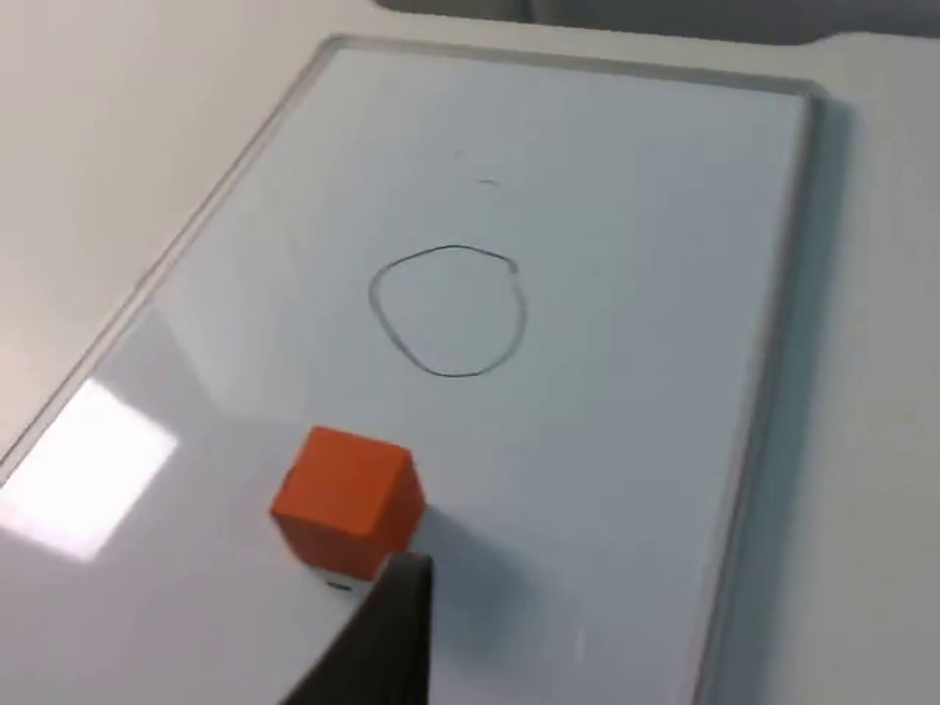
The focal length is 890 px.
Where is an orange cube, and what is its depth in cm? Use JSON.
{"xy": [347, 507], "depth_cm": 39.2}
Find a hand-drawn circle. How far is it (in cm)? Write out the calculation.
Location: (397, 338)
Edge pixels: (382, 327), (524, 296)
Apparent span = sqrt((524 - 382)**2 + (327 - 296)**2) = 145 px
Real span ~ 8.6 cm
Depth = focal length * real span / apparent span = 890 * 8.6 / 145 = 52.8 cm
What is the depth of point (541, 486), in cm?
44.8
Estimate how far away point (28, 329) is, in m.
0.571
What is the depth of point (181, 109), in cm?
70.7
